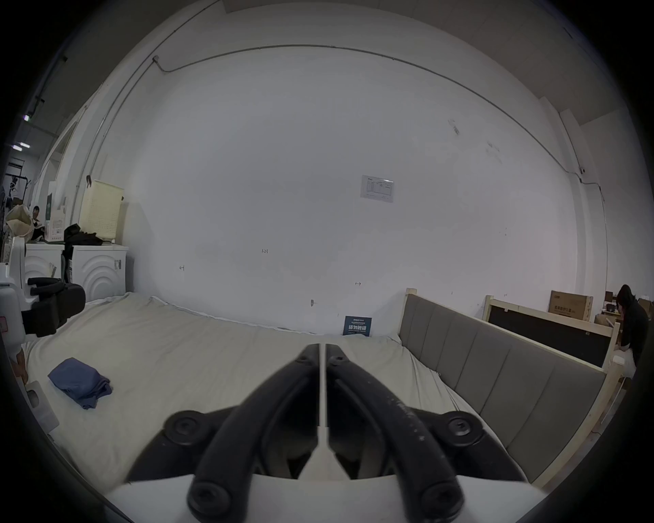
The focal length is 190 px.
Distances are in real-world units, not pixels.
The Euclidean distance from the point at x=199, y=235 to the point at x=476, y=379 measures 1654 mm.
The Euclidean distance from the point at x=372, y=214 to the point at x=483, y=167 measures 1253 mm.
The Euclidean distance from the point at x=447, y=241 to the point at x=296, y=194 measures 1109 mm.
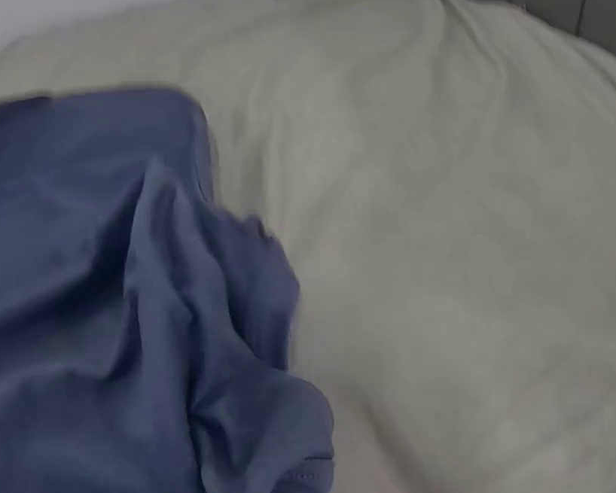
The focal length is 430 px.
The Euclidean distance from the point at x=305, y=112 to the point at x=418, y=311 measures 186 mm.
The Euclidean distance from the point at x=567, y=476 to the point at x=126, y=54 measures 557 mm.
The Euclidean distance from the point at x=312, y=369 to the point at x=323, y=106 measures 218 mm.
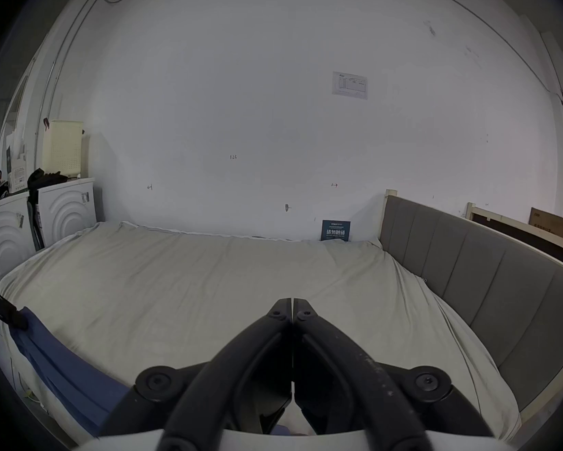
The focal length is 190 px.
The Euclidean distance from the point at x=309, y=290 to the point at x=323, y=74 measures 1172 mm.
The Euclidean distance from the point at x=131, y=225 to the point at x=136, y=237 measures 269 mm.
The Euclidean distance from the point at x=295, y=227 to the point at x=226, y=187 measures 486 mm.
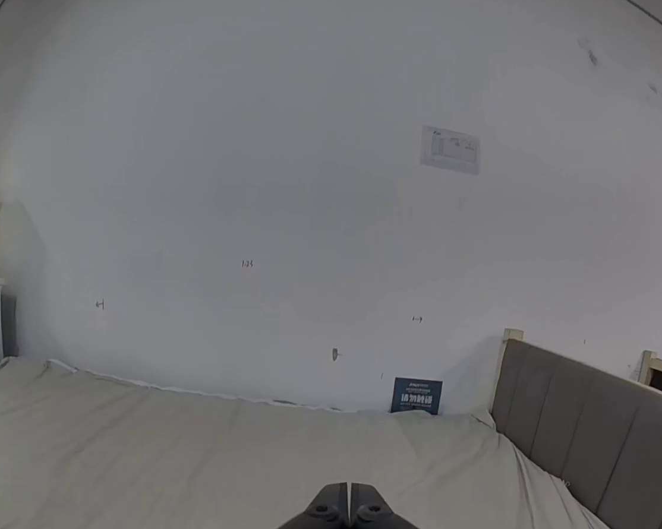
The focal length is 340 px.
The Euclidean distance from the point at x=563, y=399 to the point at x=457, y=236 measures 677 mm.
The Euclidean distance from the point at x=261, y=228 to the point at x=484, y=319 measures 857 mm.
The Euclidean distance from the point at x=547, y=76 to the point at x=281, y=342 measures 1605 mm.
